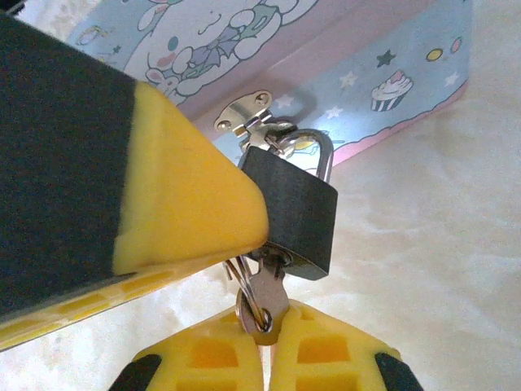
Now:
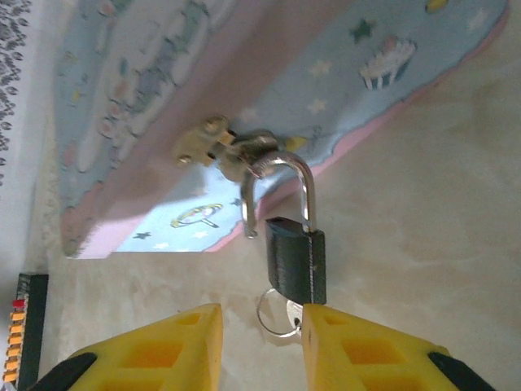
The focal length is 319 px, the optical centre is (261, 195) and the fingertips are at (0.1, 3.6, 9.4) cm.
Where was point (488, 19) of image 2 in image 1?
[457, 81]
